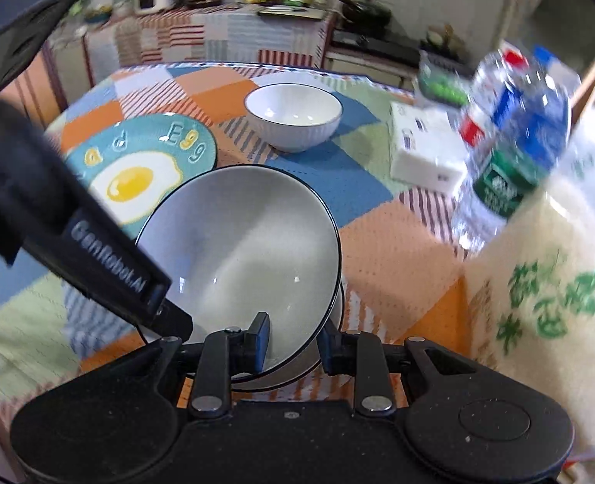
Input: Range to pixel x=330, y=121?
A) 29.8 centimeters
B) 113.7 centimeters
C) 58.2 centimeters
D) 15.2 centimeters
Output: A)
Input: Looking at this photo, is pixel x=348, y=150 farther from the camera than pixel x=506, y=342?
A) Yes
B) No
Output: A)
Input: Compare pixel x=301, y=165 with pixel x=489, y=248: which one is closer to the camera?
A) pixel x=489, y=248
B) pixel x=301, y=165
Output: A)
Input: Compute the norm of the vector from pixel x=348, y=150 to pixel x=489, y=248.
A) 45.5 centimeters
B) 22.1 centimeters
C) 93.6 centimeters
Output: B)
